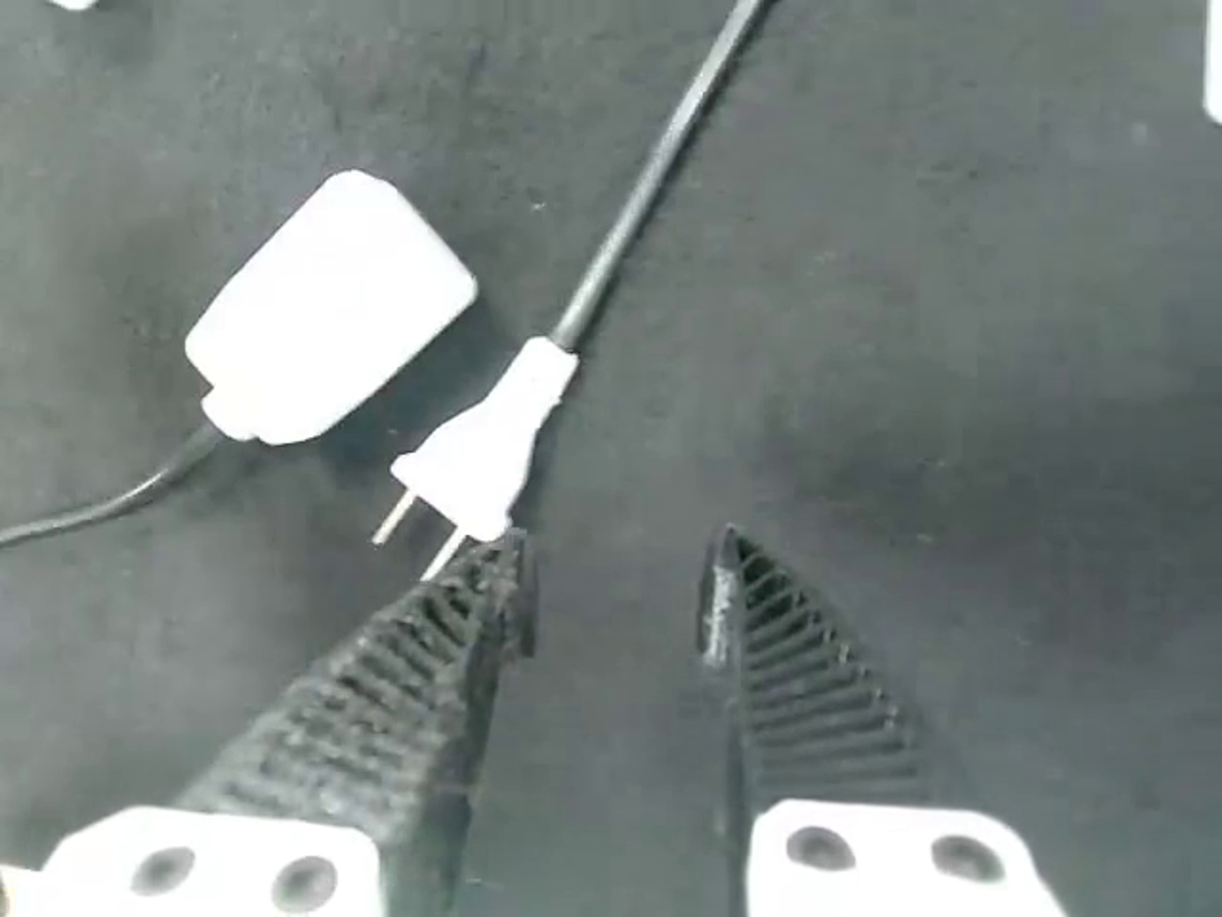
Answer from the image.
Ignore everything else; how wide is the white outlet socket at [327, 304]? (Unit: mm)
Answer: I'd estimate 33 millimetres.
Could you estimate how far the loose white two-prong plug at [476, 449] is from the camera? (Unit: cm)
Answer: Close to 16.6 centimetres.
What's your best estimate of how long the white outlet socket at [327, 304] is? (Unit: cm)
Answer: close to 5.6 centimetres
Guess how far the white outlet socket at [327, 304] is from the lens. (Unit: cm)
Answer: 15.7 centimetres or so.
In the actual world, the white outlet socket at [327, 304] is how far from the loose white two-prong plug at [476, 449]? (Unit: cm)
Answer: I'd say 3.8 centimetres.
